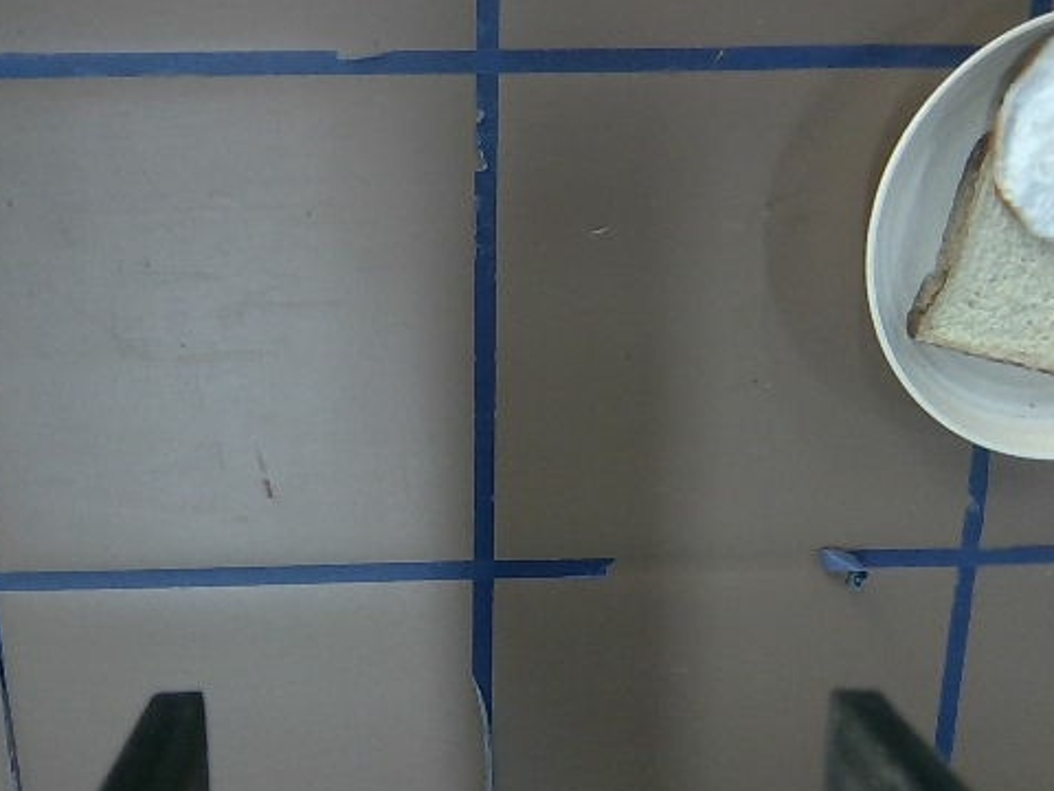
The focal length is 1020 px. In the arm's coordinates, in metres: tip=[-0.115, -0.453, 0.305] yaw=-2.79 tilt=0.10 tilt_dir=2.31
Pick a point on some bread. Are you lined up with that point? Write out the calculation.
Bread: at (1017, 297)
Spot straight below the gripper: (435, 339)
Offset right in the picture ≈ 0.258 m
Offset up in the picture ≈ 0.014 m
Picture right, in the arm's axes = (cos(yaw), sin(yaw)) = (cos(-2.79), sin(-2.79)) = (-0.939, -0.344)
Picture up, in the arm's axes = (-sin(yaw), cos(yaw)) = (0.344, -0.939)
Move = offset right * picture right + offset up * picture up = 0.258 * (-0.939, -0.344) + 0.014 * (0.344, -0.939) = (-0.237, -0.102) m
New position = tip + move = (-0.115, -0.453) + (-0.237, -0.102) = (-0.352, -0.555) m
Length of the move = sqrt((-0.237)^2 + (-0.102)^2) = 0.258 m
Lined up (within 0.02 m)? 0.258 >= 0.02, so no
